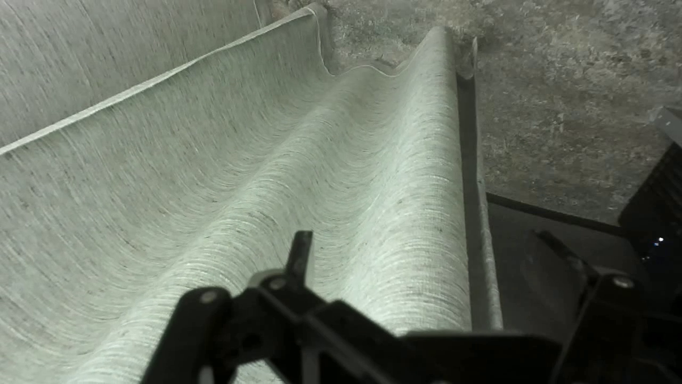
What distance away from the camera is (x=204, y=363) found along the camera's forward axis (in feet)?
0.278

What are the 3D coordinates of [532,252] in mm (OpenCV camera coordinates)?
(74, 23, 155)

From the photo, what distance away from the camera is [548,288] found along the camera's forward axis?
0.141 meters

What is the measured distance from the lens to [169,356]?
0.287ft

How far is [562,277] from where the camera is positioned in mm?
132

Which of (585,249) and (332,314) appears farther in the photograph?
(585,249)

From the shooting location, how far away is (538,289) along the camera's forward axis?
14.8cm

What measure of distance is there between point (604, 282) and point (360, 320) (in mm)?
76

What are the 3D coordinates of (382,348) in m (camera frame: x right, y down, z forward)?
(0.008, 0.033, 0.083)

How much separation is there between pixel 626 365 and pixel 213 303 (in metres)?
0.095

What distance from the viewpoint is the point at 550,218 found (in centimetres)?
128.9

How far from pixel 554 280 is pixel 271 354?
99 mm

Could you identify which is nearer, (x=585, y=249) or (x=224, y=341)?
(x=224, y=341)

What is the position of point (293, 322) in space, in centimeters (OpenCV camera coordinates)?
(-1.3, 3.2, 9.8)

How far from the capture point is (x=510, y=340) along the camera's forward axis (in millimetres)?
97

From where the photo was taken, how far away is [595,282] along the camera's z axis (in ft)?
0.392

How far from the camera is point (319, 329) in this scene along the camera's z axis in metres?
0.089

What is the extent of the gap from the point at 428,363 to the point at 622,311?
55 mm

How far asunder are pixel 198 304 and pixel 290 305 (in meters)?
0.024
